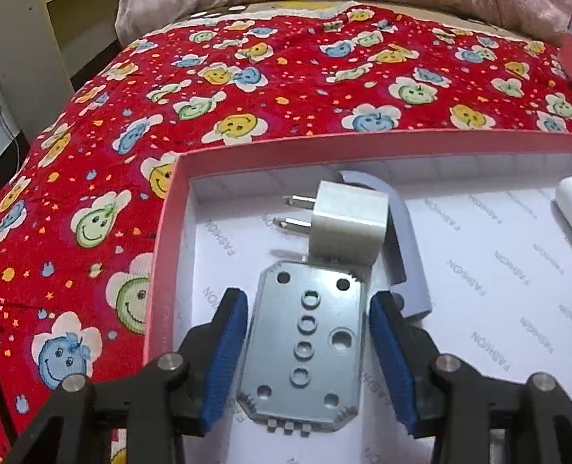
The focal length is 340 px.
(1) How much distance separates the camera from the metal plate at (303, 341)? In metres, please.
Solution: Depth: 0.115 meters.
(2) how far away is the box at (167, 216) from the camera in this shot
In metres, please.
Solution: That's 0.122 meters.
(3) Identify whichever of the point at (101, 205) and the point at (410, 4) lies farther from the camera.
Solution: That would be the point at (410, 4).
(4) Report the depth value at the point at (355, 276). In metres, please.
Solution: It's roughly 0.130 meters from the lens.
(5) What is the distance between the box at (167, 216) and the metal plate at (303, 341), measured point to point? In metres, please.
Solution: About 0.068 meters.
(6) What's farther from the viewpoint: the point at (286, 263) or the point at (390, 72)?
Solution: The point at (390, 72) is more distant.
